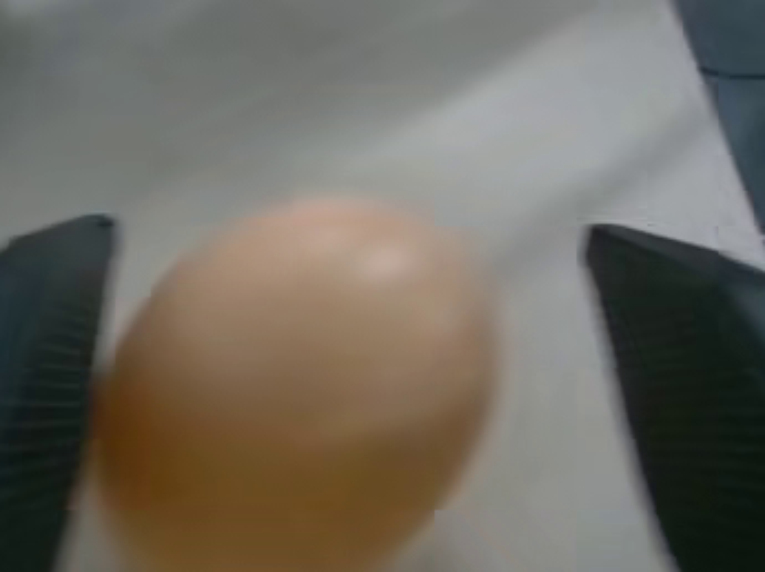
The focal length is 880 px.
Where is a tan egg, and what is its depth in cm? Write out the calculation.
Location: (300, 384)
Edges: (136, 318), (446, 495)
Apparent size = √((446 - 136)² + (495 - 318)²) = 357 px
Actual size ≈ 3.8 cm
Depth = focal length · actual size / apparent size = 880 · 3.8 / 357 = 9.4 cm
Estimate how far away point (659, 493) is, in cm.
8.5
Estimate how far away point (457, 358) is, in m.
0.088
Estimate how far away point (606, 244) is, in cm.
10.0
